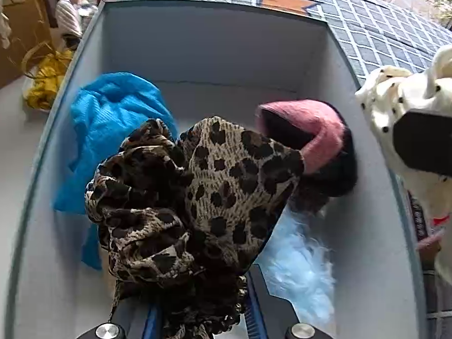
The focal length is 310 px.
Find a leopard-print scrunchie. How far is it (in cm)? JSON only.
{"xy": [185, 215], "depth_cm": 9.8}
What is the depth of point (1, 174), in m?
0.861
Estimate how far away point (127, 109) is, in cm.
17.2
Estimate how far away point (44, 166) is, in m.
0.144
